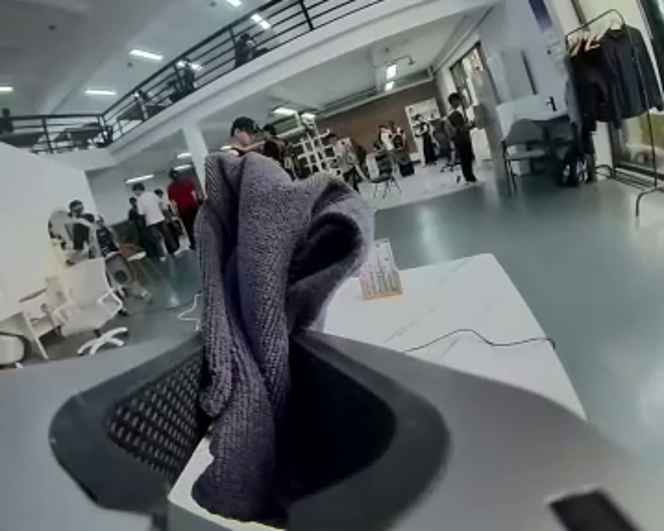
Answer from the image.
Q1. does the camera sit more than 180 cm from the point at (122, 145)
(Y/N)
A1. Y

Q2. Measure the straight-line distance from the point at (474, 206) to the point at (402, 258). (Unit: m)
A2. 1.356 m

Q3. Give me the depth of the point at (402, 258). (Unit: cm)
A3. 272.8 cm

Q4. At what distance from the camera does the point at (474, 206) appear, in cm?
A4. 331.6 cm

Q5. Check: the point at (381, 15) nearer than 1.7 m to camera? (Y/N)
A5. N

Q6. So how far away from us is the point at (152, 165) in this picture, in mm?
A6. 4376 mm

